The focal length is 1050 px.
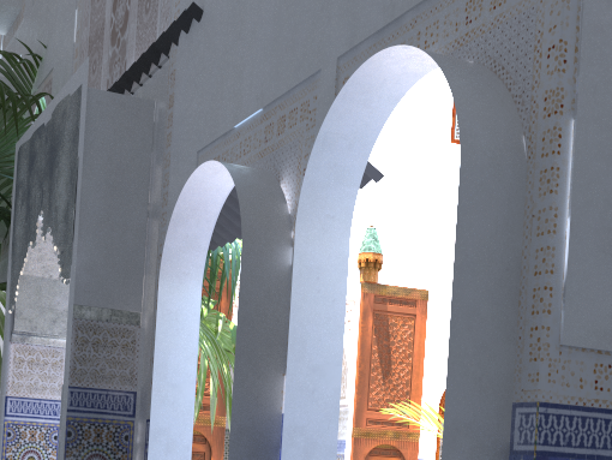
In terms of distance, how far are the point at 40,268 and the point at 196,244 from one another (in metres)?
1.69

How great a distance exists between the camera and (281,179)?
9.86 ft

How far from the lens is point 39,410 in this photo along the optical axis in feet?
15.6

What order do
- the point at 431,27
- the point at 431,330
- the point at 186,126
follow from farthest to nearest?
1. the point at 431,330
2. the point at 186,126
3. the point at 431,27

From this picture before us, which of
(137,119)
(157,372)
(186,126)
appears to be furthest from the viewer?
(137,119)

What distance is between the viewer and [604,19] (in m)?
2.07

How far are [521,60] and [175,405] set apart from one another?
66.4 inches

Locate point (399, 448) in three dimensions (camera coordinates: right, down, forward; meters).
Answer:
(0.74, 1.69, 8.15)

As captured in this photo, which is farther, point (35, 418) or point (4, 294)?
point (4, 294)

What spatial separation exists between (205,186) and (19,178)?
1805 millimetres

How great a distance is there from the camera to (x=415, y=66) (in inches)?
93.5

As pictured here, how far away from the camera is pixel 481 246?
6.44 ft

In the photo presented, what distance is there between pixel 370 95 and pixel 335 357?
1.95 feet

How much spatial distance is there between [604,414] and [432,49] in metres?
0.89

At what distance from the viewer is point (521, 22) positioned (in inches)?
84.2

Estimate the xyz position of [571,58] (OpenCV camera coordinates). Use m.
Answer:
(0.47, -0.29, 2.03)

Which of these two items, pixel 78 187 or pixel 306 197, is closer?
pixel 306 197

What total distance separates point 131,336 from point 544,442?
2316 mm

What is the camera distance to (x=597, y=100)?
203 cm

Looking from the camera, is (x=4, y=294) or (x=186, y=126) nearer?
(x=186, y=126)

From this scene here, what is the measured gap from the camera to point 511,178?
202 cm

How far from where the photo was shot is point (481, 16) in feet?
7.42

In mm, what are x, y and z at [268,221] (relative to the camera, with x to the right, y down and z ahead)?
(-102, -19, 2875)
